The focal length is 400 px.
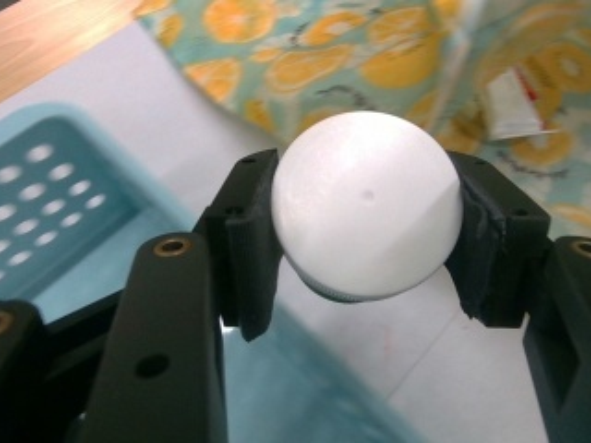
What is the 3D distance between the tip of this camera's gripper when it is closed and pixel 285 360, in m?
0.13

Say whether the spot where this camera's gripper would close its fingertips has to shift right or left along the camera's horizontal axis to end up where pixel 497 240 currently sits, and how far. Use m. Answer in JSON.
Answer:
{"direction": "right", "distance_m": 0.025}

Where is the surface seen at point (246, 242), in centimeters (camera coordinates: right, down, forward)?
(-0.9, 0.4, 8.1)

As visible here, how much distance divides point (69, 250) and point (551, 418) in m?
0.24

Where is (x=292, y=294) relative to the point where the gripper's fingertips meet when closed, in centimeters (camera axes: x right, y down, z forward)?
(-1.6, 4.6, 12.4)

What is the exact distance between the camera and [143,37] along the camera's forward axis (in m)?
0.30

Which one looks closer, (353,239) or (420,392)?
(353,239)

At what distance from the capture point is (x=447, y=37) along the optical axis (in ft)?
0.56

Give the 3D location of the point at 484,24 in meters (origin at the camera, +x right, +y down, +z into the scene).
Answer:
(0.077, -0.080, 0.155)

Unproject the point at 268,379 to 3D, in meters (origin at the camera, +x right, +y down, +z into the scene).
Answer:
(-0.013, 0.081, 0.208)

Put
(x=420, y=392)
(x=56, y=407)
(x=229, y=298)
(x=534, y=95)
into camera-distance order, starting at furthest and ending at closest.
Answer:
(x=534, y=95) > (x=420, y=392) > (x=229, y=298) > (x=56, y=407)

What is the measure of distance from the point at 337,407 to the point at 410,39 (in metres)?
0.18

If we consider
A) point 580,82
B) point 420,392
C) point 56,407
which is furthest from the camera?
point 580,82

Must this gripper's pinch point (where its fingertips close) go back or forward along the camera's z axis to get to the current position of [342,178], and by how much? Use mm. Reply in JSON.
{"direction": "back", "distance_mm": 23}

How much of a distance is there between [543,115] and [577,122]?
1.77 inches

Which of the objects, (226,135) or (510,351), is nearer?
(510,351)

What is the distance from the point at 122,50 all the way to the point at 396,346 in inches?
10.74

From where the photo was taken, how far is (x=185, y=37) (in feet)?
0.95

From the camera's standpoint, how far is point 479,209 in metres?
0.08

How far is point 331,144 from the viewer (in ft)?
0.29

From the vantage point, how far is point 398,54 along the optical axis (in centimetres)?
18.4

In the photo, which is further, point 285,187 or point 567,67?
point 567,67

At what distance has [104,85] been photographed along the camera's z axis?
0.28 meters

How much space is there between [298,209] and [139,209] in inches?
7.15

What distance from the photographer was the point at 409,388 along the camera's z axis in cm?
20.8

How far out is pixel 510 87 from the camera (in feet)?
0.75

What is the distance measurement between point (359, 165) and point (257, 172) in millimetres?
28
